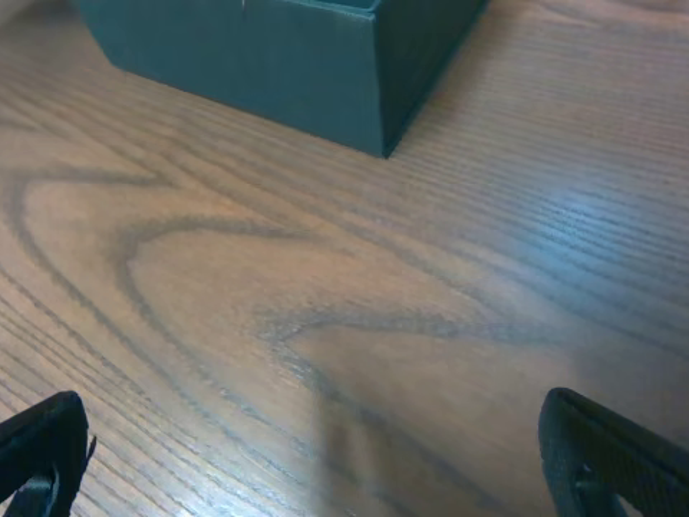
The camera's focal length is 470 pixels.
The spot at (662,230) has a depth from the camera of 20.1 centimeters.
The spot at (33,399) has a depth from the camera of 19.5 centimeters.
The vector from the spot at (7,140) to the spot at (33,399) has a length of 18.0 centimeters.
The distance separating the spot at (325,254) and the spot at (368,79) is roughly 7.7 centimeters.
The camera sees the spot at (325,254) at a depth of 21.3 centimeters.
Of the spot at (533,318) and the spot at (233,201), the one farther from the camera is the spot at (233,201).
